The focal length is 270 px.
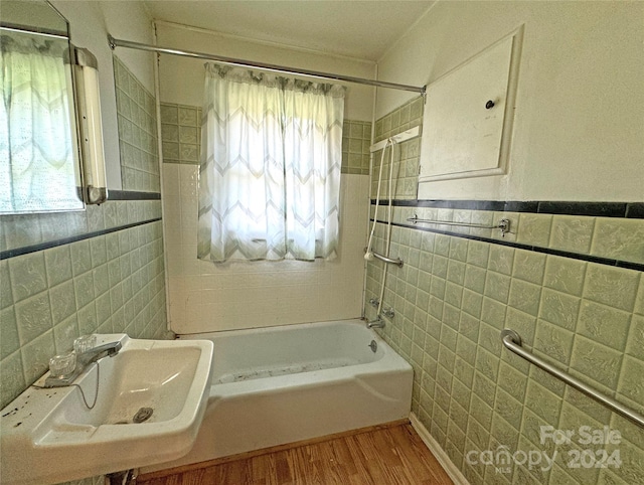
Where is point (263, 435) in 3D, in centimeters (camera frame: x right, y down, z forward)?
(-32, 105, 145)

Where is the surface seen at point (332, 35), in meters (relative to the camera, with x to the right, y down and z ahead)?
(0.07, -1.37, 1.77)

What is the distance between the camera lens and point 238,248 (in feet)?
6.24

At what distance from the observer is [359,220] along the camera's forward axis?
2.22 metres

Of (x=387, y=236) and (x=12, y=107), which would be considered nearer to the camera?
(x=12, y=107)

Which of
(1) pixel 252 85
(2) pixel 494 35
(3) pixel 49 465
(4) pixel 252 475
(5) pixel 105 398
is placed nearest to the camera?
(3) pixel 49 465

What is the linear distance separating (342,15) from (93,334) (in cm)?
202

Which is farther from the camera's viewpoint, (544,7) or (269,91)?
(269,91)

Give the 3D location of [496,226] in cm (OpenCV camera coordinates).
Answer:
(71, -6, 109)

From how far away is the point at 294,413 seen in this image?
1.48 meters

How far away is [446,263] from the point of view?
1.38 meters

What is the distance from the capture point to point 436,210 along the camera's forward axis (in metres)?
1.46

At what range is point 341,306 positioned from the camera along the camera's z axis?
2.29 m

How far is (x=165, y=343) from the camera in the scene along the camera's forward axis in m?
1.08

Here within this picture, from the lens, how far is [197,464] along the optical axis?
54.2 inches

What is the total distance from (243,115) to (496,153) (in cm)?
149

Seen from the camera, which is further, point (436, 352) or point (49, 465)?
point (436, 352)

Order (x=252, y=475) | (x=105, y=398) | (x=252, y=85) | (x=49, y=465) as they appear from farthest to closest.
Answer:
(x=252, y=85) > (x=252, y=475) > (x=105, y=398) > (x=49, y=465)

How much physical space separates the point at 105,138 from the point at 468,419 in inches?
80.9

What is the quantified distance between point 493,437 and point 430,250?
2.86 ft

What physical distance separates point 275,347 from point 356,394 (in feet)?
2.55

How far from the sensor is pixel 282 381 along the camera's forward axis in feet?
4.81

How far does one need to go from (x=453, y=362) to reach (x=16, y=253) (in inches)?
66.3
